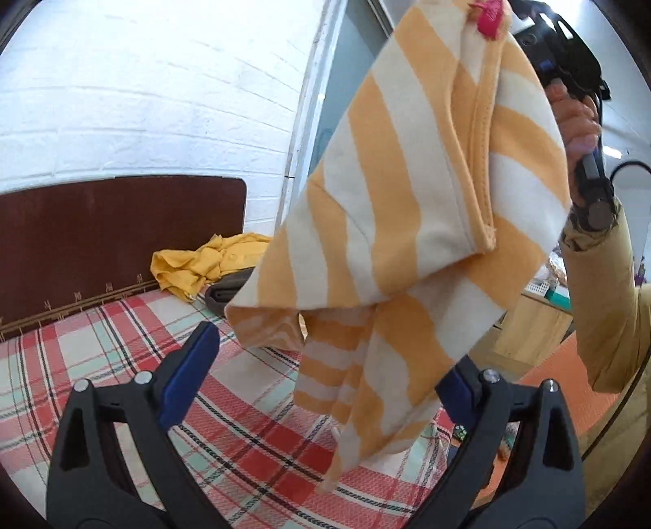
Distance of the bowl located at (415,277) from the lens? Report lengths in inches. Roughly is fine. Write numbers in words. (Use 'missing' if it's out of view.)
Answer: missing
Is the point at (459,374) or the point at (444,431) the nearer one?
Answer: The point at (459,374)
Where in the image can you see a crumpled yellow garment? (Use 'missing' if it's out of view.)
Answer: (204,265)
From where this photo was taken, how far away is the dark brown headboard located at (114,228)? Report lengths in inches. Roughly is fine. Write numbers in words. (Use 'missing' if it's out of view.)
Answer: Fourteen inches
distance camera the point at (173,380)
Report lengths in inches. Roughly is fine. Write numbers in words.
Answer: Three inches
